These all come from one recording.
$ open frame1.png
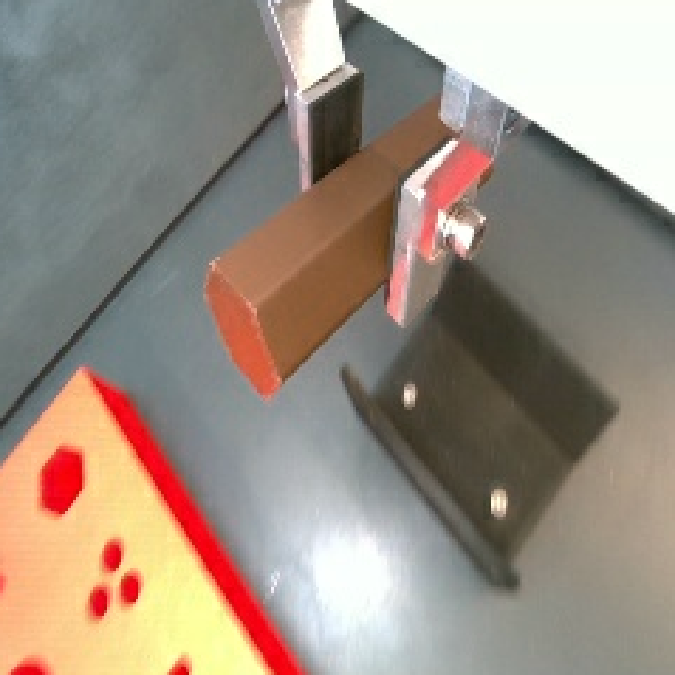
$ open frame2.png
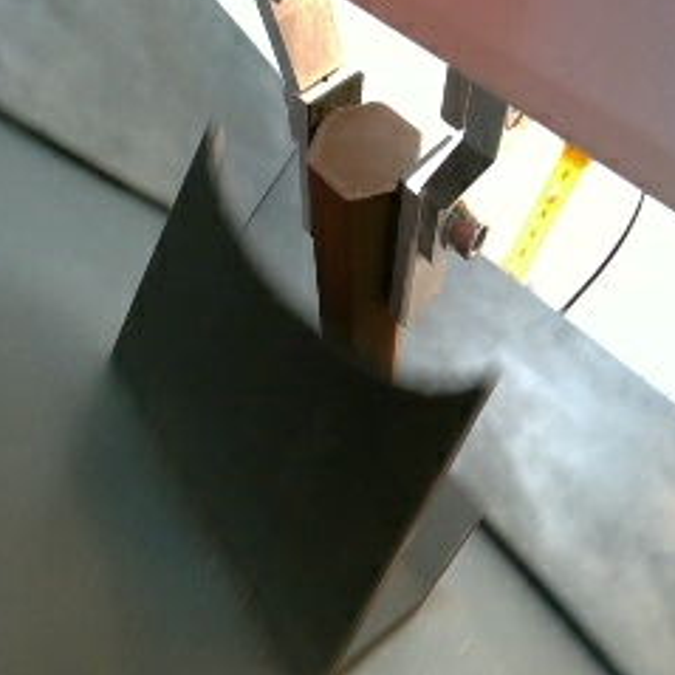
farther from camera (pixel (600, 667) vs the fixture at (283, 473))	pixel (600, 667)
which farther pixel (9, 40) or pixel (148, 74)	pixel (148, 74)
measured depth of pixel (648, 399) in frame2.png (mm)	366
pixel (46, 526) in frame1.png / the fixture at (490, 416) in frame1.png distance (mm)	292
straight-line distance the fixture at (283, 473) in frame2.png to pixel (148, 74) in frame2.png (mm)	361
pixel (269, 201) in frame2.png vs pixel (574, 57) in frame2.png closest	pixel (574, 57) in frame2.png
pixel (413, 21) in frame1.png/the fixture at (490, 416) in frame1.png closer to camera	pixel (413, 21) in frame1.png
